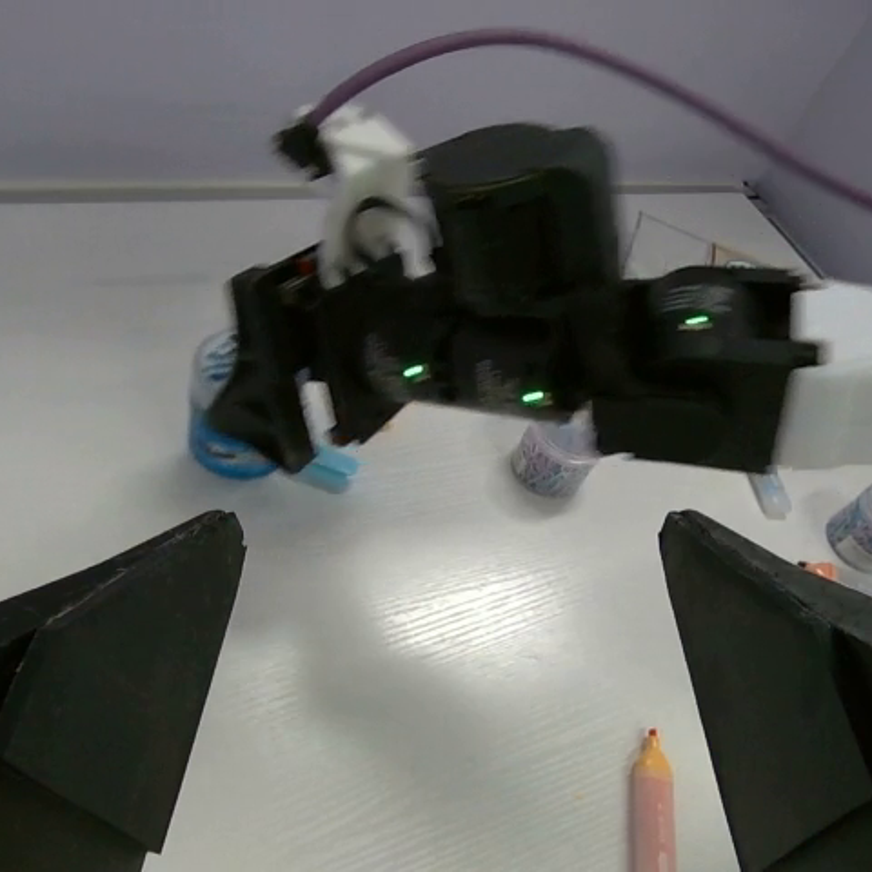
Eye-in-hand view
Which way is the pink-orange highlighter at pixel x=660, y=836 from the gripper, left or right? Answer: right
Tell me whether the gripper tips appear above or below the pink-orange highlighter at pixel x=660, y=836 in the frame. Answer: above
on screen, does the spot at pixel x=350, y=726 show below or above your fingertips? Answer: below
